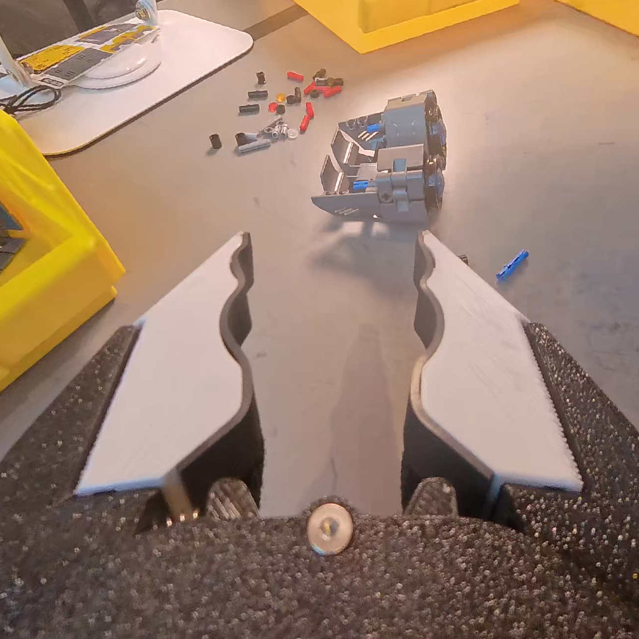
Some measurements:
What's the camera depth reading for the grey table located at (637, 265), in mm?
200mm

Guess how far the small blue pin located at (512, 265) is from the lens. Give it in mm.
204mm

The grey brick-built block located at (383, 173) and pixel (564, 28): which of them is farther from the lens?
pixel (564, 28)

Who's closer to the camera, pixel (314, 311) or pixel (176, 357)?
pixel (176, 357)

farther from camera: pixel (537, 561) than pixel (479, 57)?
no

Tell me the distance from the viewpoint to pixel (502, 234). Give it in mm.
221mm

